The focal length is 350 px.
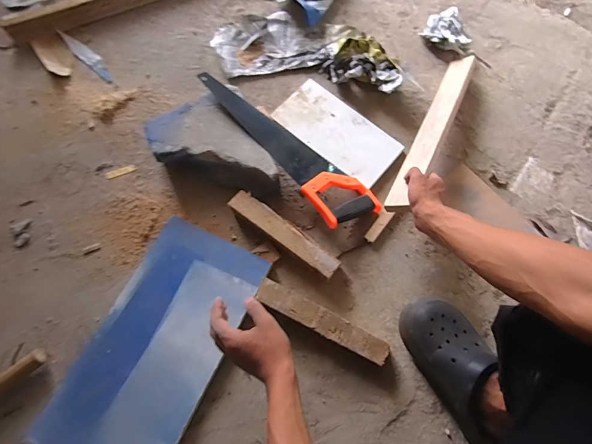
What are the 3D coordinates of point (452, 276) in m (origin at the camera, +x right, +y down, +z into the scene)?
(0.309, 0.107, 0.667)

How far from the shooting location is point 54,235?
731mm

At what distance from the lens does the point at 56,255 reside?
28.34 inches

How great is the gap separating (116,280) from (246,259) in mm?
247

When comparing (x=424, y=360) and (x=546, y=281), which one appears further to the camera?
(x=424, y=360)

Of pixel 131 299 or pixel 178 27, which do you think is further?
pixel 178 27

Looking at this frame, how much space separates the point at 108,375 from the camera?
24.61 inches

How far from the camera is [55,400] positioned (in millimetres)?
619

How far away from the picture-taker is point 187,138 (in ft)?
2.295

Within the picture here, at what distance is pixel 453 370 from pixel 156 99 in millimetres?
810

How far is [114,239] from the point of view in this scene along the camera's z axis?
0.725 m

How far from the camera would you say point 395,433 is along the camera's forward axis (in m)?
0.588

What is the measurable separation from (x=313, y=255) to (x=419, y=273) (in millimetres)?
217

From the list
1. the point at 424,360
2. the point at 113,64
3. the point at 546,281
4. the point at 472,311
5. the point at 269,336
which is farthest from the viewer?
the point at 113,64

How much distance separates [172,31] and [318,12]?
355 mm

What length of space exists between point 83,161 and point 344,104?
564 mm

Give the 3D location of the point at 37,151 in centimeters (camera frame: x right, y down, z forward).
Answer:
(-53.3, -14.6, 79.1)

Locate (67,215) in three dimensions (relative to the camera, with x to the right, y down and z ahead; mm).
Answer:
(-445, -13, 742)

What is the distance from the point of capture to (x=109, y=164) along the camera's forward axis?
775 millimetres

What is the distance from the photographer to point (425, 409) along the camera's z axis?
597mm

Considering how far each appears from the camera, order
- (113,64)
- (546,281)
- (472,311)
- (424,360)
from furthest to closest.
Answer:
(113,64), (472,311), (424,360), (546,281)

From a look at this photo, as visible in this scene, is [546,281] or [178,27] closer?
[546,281]

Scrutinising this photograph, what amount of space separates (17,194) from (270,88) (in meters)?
0.561
